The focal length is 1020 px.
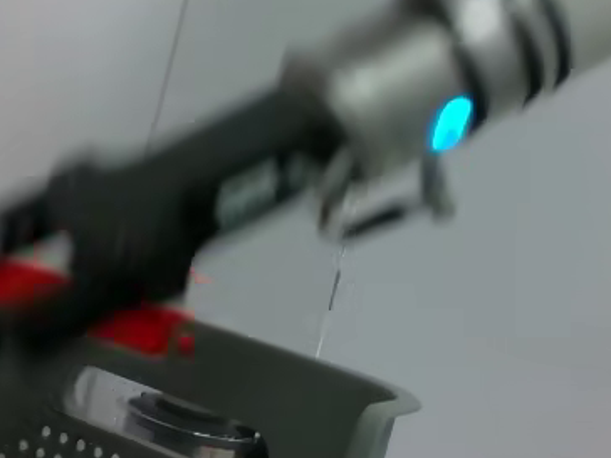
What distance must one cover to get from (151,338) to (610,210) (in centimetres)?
56.9

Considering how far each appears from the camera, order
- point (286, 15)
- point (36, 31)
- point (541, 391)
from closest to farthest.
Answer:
point (36, 31) < point (286, 15) < point (541, 391)

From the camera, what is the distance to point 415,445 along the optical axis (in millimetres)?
978

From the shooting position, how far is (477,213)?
3.210 ft

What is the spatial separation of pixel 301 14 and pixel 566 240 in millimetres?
323

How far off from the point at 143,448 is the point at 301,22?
445 mm

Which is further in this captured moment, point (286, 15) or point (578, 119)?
point (578, 119)

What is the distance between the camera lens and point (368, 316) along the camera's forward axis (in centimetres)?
101.2

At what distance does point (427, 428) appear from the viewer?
975 mm

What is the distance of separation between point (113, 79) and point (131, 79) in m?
0.020

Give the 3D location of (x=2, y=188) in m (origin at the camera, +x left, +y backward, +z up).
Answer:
(0.166, -0.554, 0.022)

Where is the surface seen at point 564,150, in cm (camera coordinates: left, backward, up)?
(-23.5, -95.2, 7.2)

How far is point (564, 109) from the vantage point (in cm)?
95.6

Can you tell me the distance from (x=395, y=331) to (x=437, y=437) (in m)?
0.105

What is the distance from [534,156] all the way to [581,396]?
220mm

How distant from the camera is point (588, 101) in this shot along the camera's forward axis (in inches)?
37.35

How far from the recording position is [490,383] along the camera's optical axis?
955 mm

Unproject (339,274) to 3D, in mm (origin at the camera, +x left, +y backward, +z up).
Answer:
(-34, -1030, -46)

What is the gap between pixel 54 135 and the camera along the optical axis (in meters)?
0.584

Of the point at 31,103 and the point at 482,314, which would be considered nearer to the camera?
the point at 31,103

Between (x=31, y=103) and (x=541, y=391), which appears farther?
(x=541, y=391)

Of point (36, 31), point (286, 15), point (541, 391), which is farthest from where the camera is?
point (541, 391)

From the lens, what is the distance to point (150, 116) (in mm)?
665
